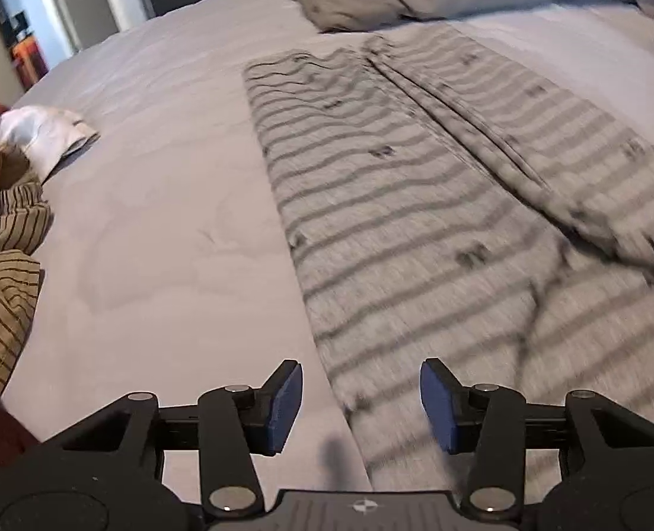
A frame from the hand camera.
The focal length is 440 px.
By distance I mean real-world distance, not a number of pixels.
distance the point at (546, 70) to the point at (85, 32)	3.801 m.
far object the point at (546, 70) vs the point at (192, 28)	The point at (192, 28).
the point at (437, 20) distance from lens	0.612 m.
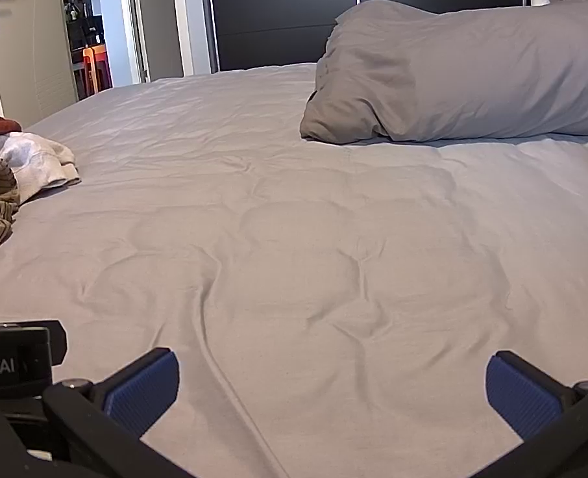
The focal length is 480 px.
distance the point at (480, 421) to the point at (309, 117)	0.636 m.
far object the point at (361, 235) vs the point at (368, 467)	The point at (361, 235).
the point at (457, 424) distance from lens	0.263 m.
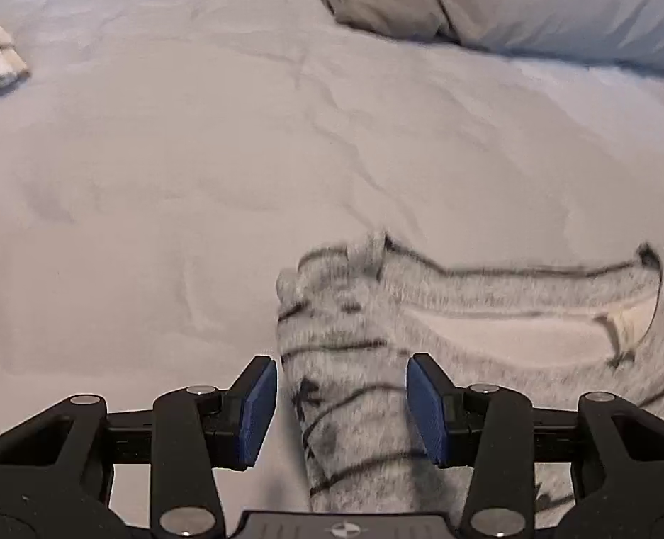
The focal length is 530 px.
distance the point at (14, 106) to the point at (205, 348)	0.327 m.
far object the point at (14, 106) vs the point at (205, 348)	The point at (14, 106).
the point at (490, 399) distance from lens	0.099 m.
